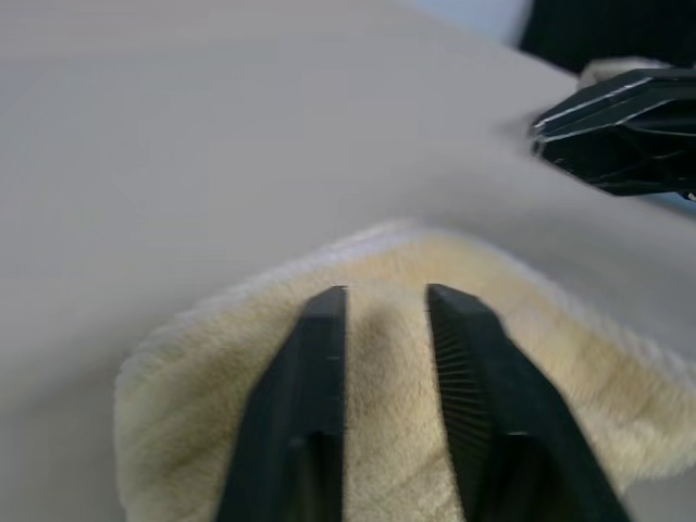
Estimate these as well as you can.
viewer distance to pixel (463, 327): 3.0 inches
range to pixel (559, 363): 5.1 inches
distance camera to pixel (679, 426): 4.4 inches
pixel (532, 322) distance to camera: 5.6 inches
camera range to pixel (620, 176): 4.6 inches
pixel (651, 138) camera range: 4.3 inches
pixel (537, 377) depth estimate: 2.7 inches
